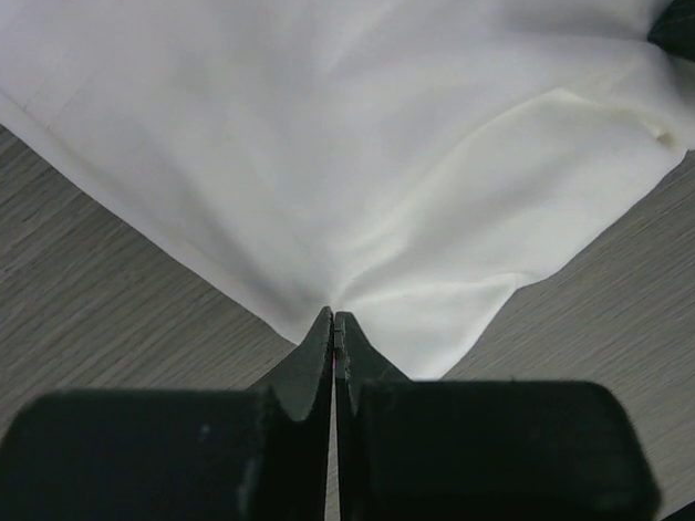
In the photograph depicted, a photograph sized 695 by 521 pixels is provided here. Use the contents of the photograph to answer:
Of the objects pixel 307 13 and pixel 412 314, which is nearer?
pixel 307 13

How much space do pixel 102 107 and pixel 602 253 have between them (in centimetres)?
18.9

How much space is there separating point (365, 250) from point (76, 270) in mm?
97

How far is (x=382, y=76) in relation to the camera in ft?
0.43

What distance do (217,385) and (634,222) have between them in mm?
180

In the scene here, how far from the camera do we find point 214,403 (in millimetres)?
33

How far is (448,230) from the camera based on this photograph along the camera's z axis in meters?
0.14

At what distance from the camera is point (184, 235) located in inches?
5.66

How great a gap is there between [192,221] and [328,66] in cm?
6.5

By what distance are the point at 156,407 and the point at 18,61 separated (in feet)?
0.43

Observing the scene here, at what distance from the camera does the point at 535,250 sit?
0.15 m

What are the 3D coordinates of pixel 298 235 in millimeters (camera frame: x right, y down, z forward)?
(-16, -9, 146)

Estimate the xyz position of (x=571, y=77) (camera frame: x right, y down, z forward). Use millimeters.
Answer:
(69, -56, 134)

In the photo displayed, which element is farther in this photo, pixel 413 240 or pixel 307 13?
pixel 413 240

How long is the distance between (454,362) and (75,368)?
14.0 centimetres

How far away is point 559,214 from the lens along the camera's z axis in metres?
0.14

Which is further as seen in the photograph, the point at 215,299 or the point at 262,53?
the point at 215,299

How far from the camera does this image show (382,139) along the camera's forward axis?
0.14 metres

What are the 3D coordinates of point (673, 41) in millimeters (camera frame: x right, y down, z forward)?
(98, -66, 130)

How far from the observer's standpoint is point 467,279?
0.15 meters

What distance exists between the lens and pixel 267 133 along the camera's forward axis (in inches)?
5.30
